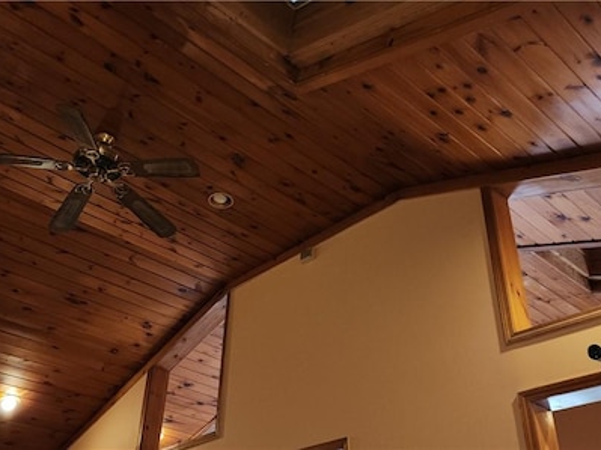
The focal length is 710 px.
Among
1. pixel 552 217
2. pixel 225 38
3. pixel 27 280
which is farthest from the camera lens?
pixel 27 280

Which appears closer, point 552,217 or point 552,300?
point 552,217

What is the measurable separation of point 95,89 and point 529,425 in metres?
2.69

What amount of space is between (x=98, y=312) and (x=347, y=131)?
2617 mm

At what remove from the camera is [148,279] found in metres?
5.28

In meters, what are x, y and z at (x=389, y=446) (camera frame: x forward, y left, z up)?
(3.76, -0.47, -1.17)

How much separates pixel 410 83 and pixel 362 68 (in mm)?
261

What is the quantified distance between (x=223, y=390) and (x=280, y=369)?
599 mm

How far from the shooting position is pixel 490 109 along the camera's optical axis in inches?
136

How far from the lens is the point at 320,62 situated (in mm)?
3523

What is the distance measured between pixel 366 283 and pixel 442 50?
1776mm

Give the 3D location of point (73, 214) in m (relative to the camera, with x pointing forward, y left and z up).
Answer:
(3.49, 1.12, 0.05)

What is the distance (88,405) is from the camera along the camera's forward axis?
6342mm

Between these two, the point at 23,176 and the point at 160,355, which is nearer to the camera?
the point at 23,176

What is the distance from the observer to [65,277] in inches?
200

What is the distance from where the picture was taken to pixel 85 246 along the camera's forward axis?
4.86m

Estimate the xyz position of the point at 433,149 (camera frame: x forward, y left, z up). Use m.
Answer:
(4.00, -0.74, 0.42)

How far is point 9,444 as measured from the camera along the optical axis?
6.41 metres

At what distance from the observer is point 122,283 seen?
525 cm

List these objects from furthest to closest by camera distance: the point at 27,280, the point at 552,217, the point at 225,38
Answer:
the point at 27,280 > the point at 552,217 > the point at 225,38

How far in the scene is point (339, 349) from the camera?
438cm

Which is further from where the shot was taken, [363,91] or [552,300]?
[552,300]

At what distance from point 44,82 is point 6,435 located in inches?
156
